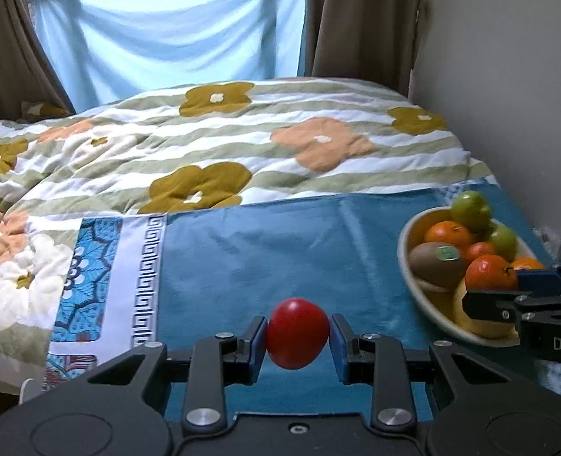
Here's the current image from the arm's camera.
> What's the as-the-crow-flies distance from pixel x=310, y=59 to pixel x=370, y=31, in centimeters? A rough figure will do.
About 32 centimeters, straight-line.
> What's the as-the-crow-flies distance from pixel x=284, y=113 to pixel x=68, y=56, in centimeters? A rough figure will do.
About 115 centimeters, straight-line.
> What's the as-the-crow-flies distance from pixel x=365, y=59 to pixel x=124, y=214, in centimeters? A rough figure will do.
About 126 centimeters, straight-line.
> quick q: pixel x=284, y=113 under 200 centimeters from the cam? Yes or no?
Yes
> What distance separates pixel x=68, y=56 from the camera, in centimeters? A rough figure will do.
The depth is 116 centimeters.
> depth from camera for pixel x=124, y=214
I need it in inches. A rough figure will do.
Around 29 inches.
